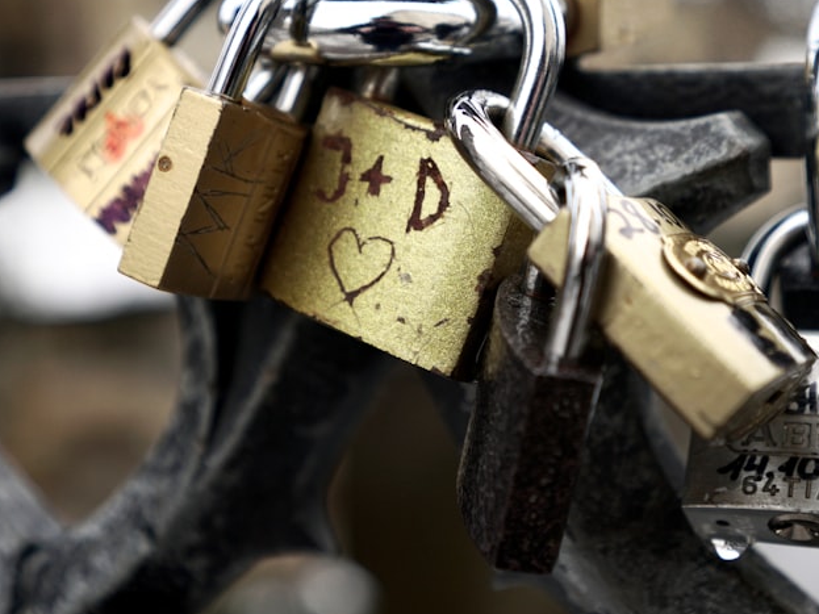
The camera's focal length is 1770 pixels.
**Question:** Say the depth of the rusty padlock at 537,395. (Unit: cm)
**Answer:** 22.5cm.

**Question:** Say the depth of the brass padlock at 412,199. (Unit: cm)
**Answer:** 26.3cm.

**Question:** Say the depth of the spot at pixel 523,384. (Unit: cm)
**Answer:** 22.7cm.

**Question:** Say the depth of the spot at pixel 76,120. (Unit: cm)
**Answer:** 31.3cm.

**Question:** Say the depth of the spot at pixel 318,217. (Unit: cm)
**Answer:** 27.4cm.

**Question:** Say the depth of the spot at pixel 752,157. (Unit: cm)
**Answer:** 26.2cm.

